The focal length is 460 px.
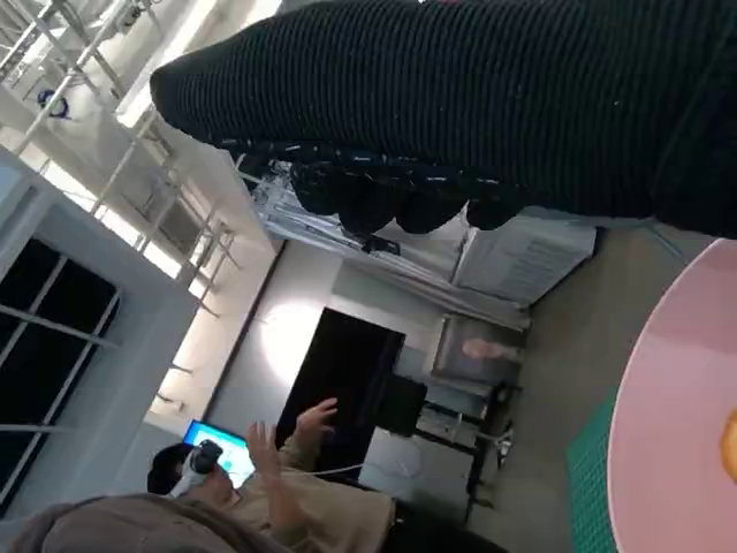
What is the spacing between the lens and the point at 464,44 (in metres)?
0.072

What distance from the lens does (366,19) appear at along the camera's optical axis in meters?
0.078

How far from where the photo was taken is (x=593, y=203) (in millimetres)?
70

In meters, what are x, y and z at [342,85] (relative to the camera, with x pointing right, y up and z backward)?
(-0.004, 0.032, -0.077)

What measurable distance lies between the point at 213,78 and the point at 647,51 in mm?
70

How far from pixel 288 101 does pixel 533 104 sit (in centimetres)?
4.1

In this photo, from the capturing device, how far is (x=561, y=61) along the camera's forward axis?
0.067m

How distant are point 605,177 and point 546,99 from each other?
1.4 cm

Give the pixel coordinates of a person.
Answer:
(253,495)

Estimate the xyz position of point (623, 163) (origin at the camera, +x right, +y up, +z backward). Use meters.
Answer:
(0.036, 0.016, -0.065)

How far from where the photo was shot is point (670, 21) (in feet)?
0.195

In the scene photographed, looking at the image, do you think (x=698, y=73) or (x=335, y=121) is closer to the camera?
(x=698, y=73)

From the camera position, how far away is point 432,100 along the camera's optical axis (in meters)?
0.074

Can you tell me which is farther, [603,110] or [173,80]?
[173,80]

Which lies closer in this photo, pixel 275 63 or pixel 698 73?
pixel 698 73

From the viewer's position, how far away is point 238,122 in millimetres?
86

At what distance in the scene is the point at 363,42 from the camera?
0.076 meters
